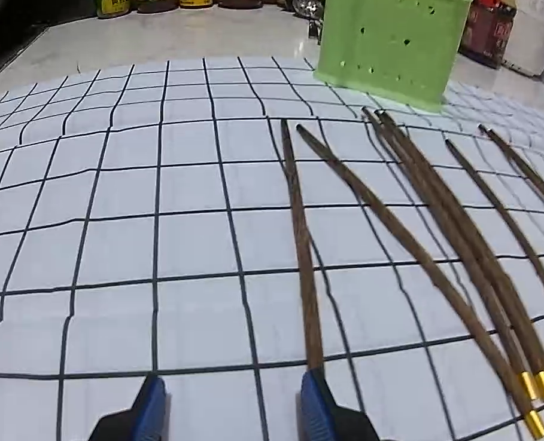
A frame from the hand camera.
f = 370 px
Q1. Judging from the image, how far is the point at [69, 48] from the grid mat located at [54, 250]?
A1. 47.6 cm

Q2. how far is it the point at [298, 165] to the point at [155, 24]
A2. 49.3 cm

Q3. depth check: the grid mat located at [54, 250] vs the point at [298, 165], which is farther
A3. the point at [298, 165]

Q4. How far does the camera sit from the point at [282, 97]?
A4. 32.6 cm

Q5. For this image, determine the depth of the point at [155, 24].
A5. 56.1 cm

Q6. Tell me the distance from the viewpoint to the point at [69, 48].
A6. 48.0 cm

Q7. Okay, the point at [61, 56] versus the point at [541, 388]: which one's closer to the camera?
A7. the point at [541, 388]

Q8. From this vantage point, how far off is the point at [69, 40]?
A8. 51.7 cm

